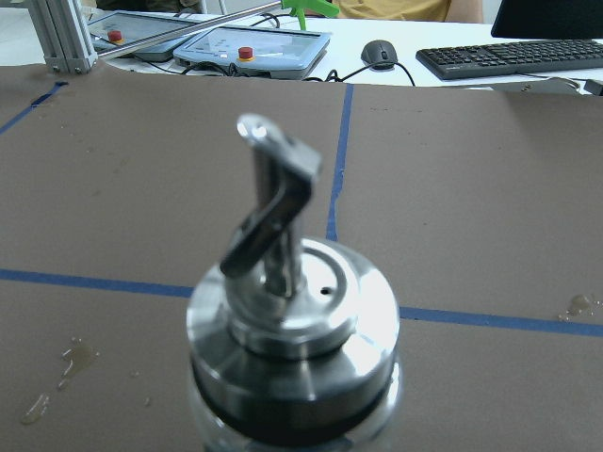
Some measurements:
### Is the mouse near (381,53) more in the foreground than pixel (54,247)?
No

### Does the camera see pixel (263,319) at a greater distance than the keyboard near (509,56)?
No

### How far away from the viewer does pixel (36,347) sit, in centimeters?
Approx. 28.7 cm

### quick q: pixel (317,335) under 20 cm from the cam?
Yes

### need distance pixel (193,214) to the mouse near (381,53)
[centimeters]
Approx. 69.7 cm

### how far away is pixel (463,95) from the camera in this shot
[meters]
Approx. 0.591 m

